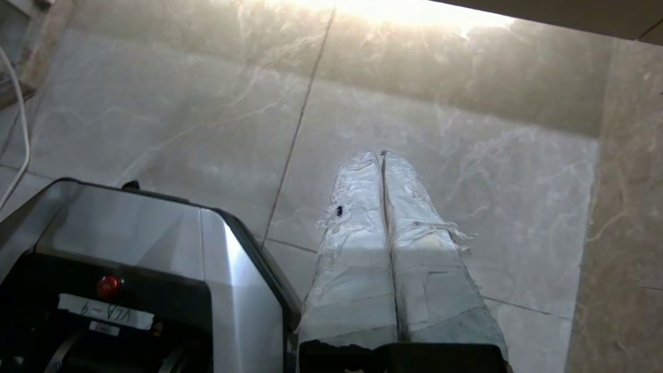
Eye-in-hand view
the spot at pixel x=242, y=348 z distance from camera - 43.4 cm
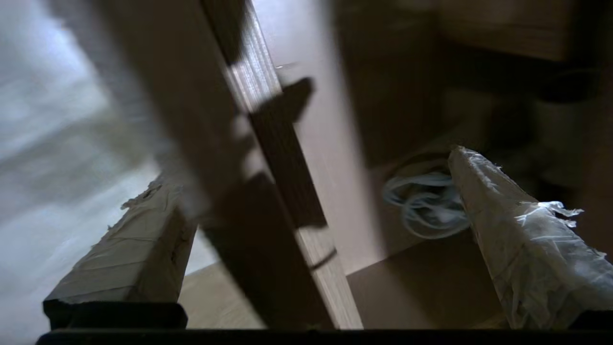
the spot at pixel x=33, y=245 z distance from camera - 50.8 cm
